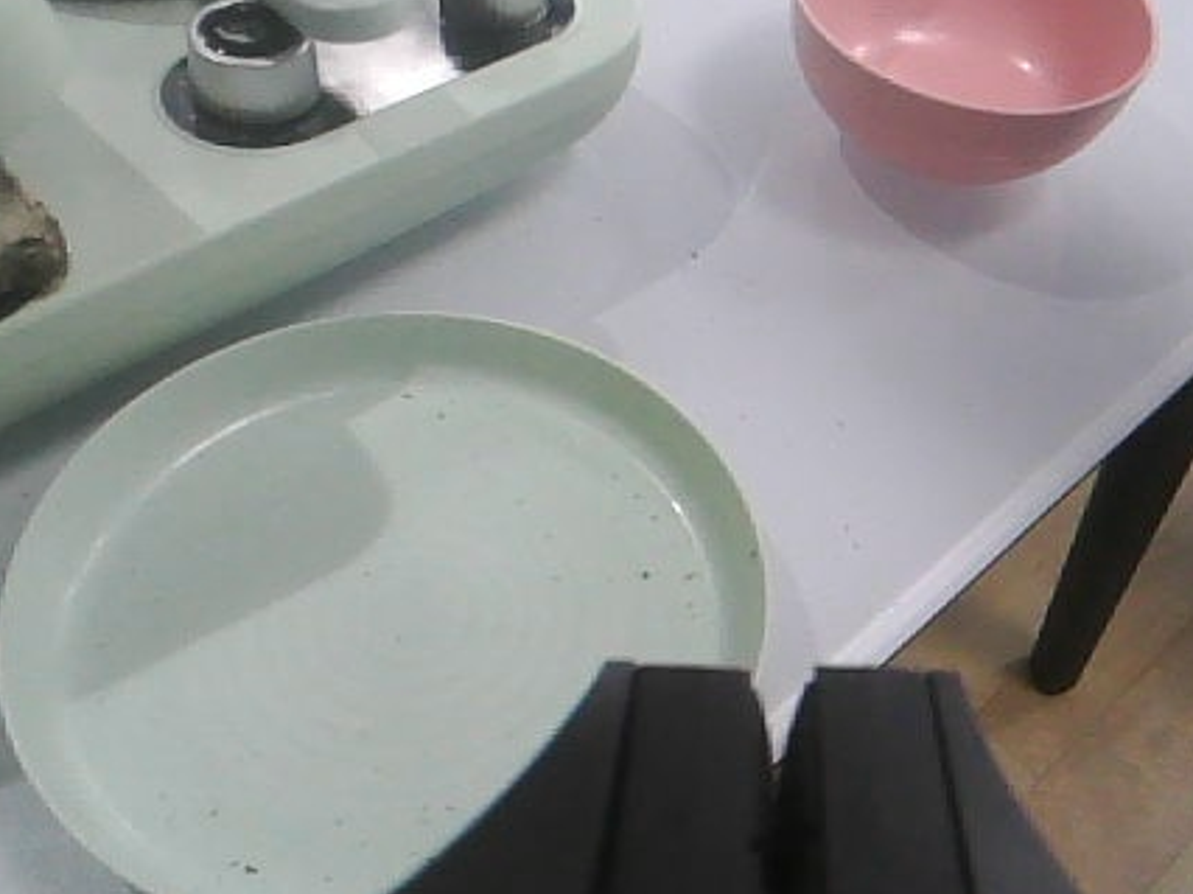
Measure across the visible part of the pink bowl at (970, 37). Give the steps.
True span ≈ 13.3 cm
Edges: (796, 39), (1155, 39)
Span in the image = 1155 − 796 = 359 px
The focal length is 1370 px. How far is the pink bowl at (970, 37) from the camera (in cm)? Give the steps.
Distance = focal length × true span ÷ span in the image = 1370 × 13.3 ÷ 359 = 50.8 cm
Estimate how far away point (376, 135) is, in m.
0.393
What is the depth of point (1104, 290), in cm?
49.5
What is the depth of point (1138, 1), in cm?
50.7
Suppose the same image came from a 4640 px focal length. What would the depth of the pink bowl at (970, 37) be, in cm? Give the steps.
Distance = focal length × true span ÷ span in the image = 4640 × 13.3 ÷ 359 = 171.9 cm
